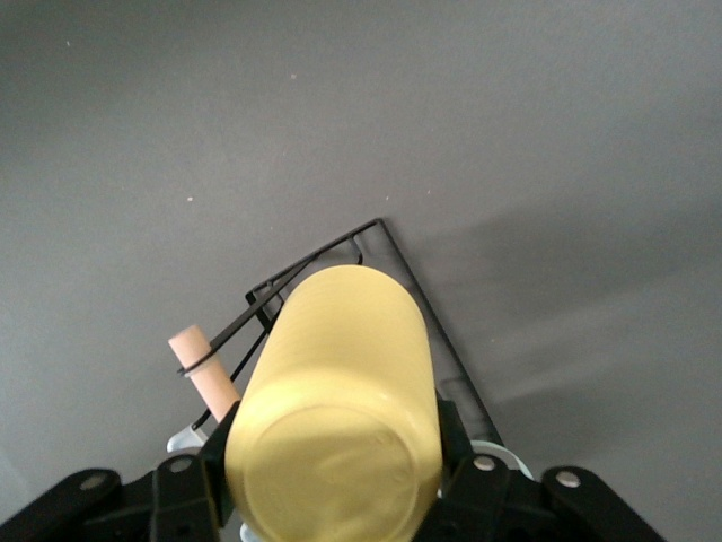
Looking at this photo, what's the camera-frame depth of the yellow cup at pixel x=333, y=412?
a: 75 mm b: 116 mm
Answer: b
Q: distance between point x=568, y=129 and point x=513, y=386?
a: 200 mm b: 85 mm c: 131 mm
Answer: a
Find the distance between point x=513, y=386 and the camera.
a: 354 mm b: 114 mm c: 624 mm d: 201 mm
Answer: a
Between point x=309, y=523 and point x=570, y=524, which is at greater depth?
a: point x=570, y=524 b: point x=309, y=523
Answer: b
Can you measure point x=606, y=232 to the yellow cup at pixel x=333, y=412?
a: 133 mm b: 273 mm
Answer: b
